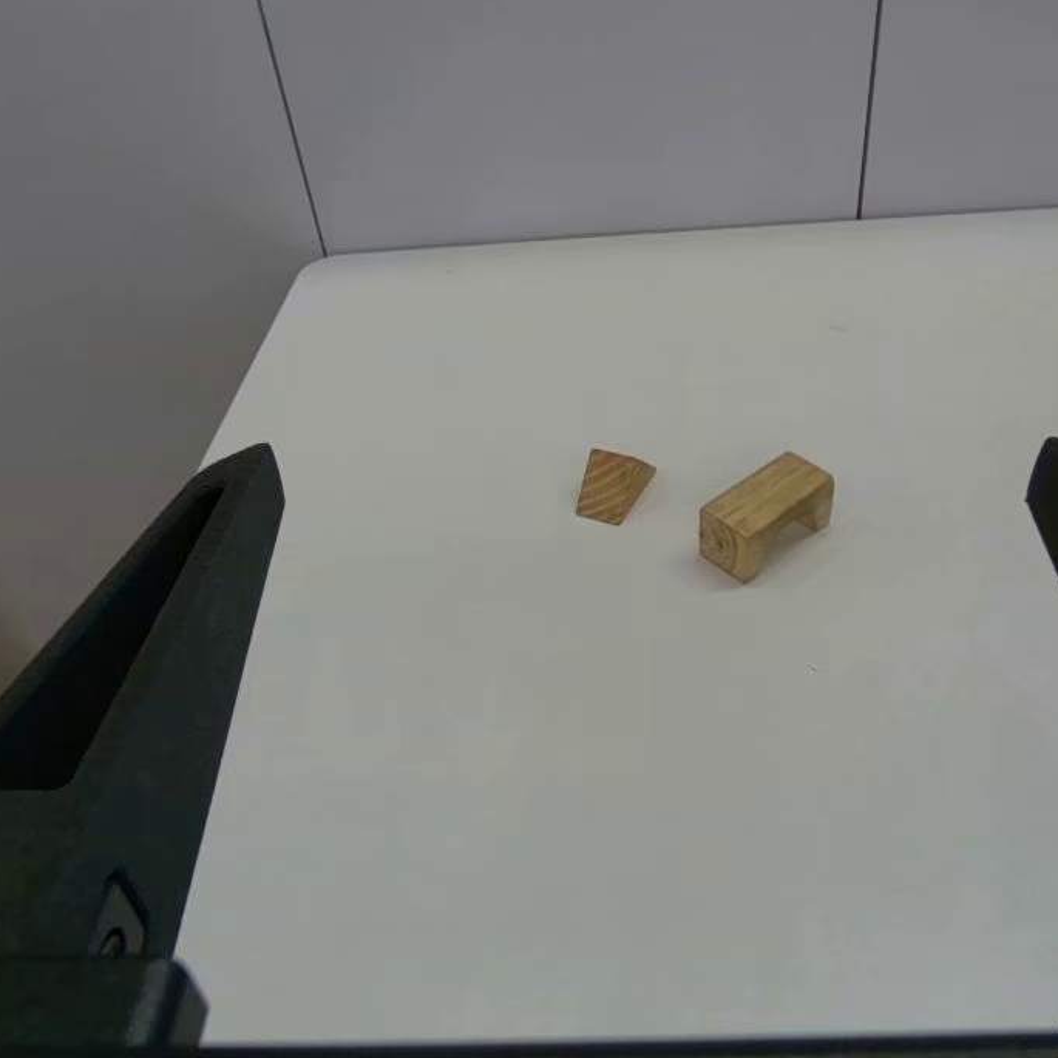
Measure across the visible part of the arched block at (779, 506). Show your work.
Actual size ≈ 6.8 cm
Edges: (706, 558), (827, 473)
Apparent size = √((827 - 706)² + (558 - 473)²) = 148 px
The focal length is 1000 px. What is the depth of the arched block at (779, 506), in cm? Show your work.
Distance from the camera = focal length · actual size / apparent size = 1000 · 6.8 / 148 = 45.9 cm
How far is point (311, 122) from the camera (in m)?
0.686
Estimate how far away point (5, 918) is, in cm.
6.3
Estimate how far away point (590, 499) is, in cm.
49.6
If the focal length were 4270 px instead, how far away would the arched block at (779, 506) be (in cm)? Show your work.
Distance from the camera = focal length · actual size / apparent size = 4270 · 6.8 / 148 = 196.2 cm
